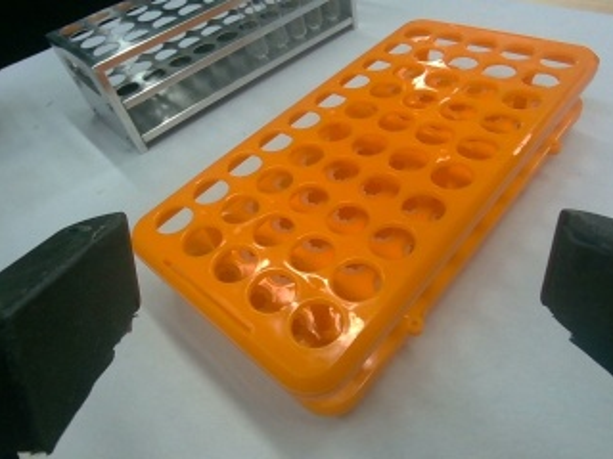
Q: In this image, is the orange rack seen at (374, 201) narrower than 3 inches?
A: no
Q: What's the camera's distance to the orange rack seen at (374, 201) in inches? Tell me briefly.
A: About 7.0 inches from the camera.
